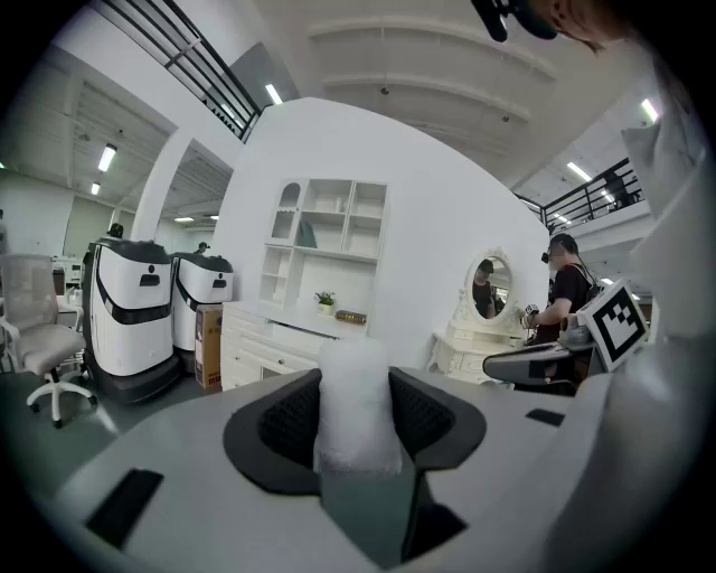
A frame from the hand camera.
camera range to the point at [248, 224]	1662 millimeters
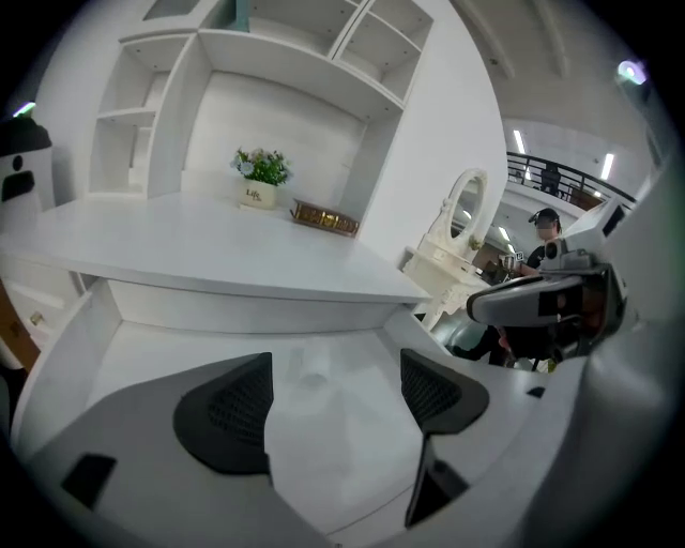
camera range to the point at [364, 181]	573 millimeters
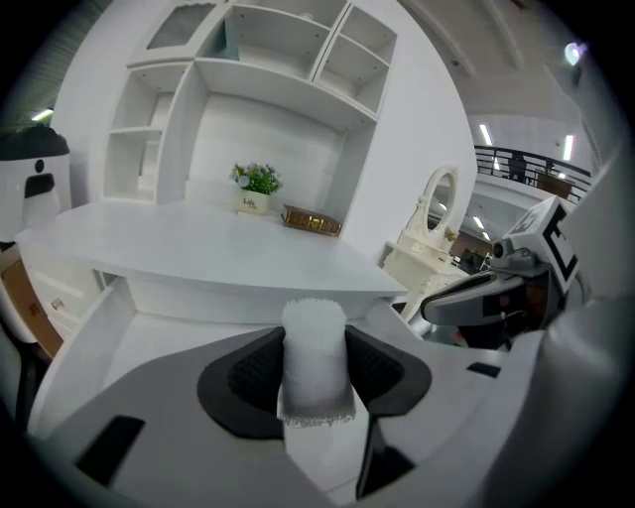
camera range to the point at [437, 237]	1248 millimeters
